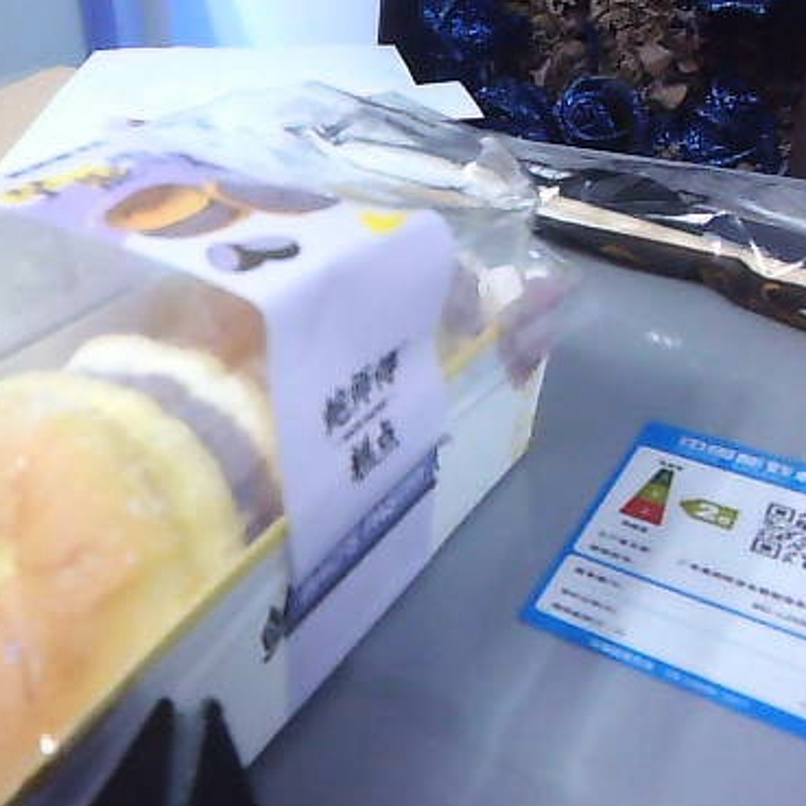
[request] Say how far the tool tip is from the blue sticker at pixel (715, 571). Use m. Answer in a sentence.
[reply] Distance from the claw tips to the blue sticker at pixel (715, 571) is estimated at 0.106m.
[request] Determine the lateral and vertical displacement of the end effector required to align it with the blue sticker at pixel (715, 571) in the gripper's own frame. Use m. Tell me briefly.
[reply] Go 0.080m to the right and 0.038m down.
